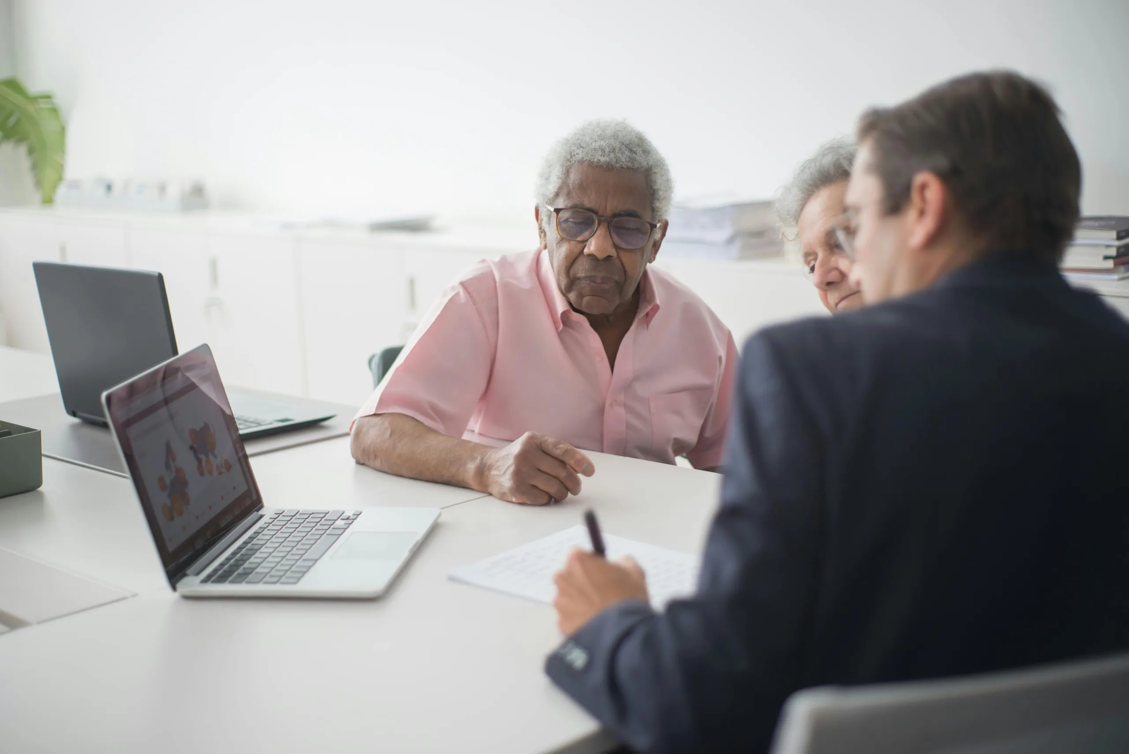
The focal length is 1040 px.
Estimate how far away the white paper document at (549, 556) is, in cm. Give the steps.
Opposite edges: (450, 573), (694, 587)
Actual span ≈ 31.8 cm
Span in the image = sqrt((694 - 450)^2 + (587 - 573)^2) = 244 px
Depth = focal length * actual span / span in the image = 1040 * 31.8 / 244 = 135.5 cm
